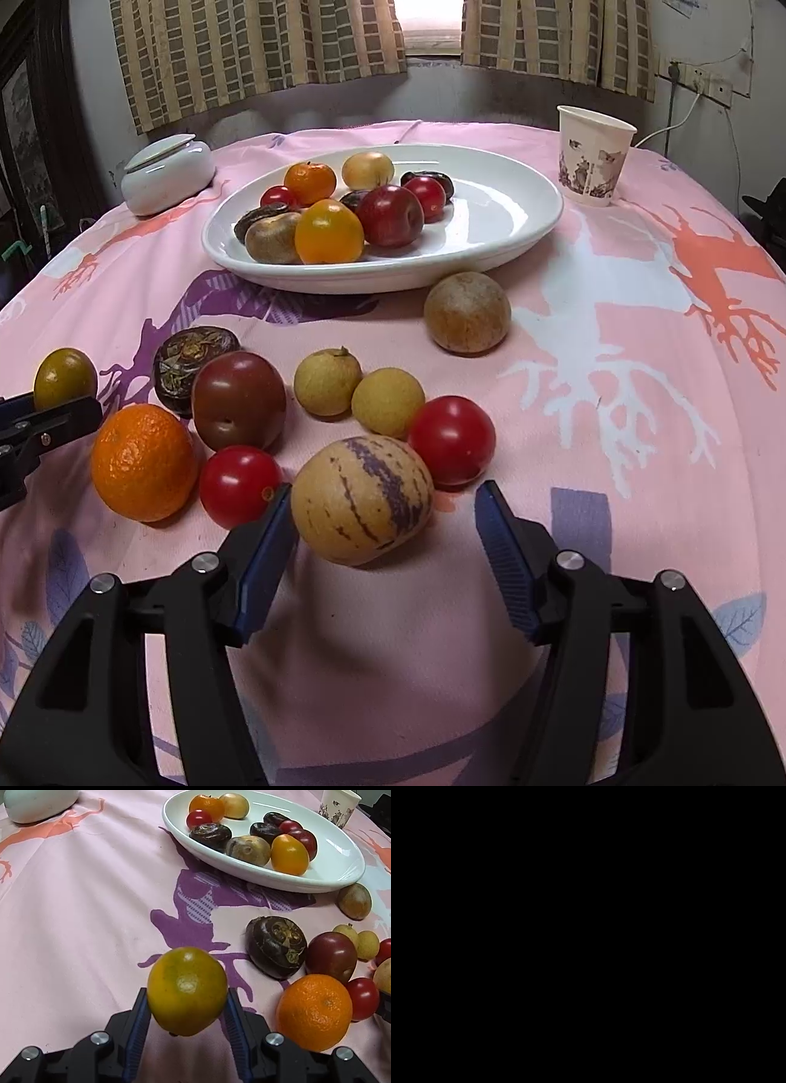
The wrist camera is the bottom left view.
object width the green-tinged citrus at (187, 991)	3.6 centimetres
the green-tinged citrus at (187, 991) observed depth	9.7 centimetres
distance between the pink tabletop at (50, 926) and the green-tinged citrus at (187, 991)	13.1 centimetres
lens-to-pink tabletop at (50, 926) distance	16.7 centimetres
